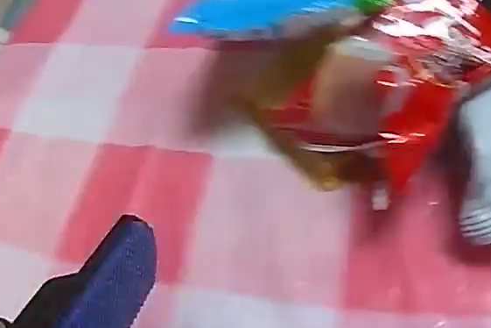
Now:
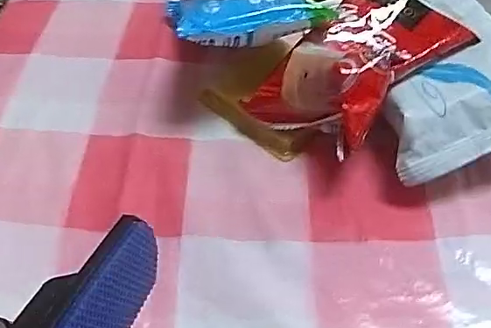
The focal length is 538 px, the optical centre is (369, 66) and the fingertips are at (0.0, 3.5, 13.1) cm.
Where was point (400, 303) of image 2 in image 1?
out of view
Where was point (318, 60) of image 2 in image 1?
[359, 66]
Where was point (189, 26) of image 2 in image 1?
[196, 17]
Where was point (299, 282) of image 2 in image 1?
out of view
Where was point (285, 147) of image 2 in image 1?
[327, 173]
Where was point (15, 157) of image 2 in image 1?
[22, 167]
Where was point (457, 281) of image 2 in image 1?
out of view
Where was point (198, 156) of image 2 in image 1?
[217, 178]
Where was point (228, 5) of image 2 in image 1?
out of view
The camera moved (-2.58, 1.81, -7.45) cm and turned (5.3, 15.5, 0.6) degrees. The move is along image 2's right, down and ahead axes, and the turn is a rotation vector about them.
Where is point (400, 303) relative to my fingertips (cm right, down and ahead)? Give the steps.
In image 1: out of view, so can't triangulate
Depth by eye ≈ 20.4 cm
Right of the camera ≈ 1.3 cm
Down from the camera ≈ 9.7 cm
From the fingertips = (right, down, depth) - fingertips = (1.3, 9.7, 20.4) - (0.0, 3.5, 13.1) = (1.3, 6.2, 7.3) cm
If I closed now, would that point be between the fingertips? no
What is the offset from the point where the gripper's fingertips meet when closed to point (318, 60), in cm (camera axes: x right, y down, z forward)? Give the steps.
In image 1: (359, 66)
Lens distortion: small
Without the rotation = (359, 66) rotated by (-5.3, -15.5, -0.6) degrees = (209, 118)
Shift in x = 209 - 318 = -109 px
Pixels from centre = 209 - 369 = -160 px
Depth = (focal length × move right - pixels from centre × move ahead) / shift = (538 × (-2.58) - (-160) × (-7.45)) / (-109) = (-1388.04 - 1192) / (-109) = -2580.04 / (-109) = 23.7 cm
Right of the camera = (x - centre x) × depth / focal length = (318 - 369) × 23.7 / 538 = -2.2 cm
Down from the camera = (y - centre y) × depth / focal length = (60 - 66) × 23.7 / 538 = -0.3 cm
From the fingertips = (right, down, depth) - fingertips = (-2.2, -0.3, 23.7) - (0.0, 3.5, 13.1) = (-2.2, -3.8, 10.6) cm
If I closed now, would that point be between the fingertips? no
